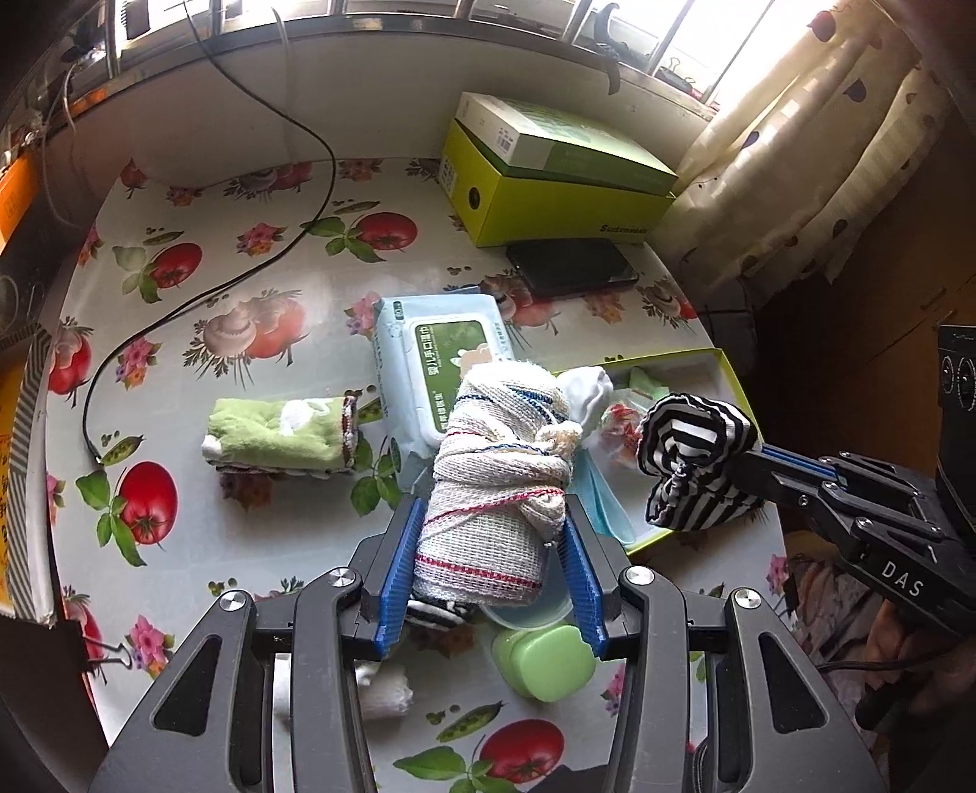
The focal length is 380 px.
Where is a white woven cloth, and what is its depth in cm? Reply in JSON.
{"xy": [503, 466], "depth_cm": 10.2}
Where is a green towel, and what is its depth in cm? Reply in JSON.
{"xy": [293, 436], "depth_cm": 22.2}
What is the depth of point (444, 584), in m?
0.093
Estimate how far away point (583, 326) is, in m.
0.378
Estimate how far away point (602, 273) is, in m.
0.411
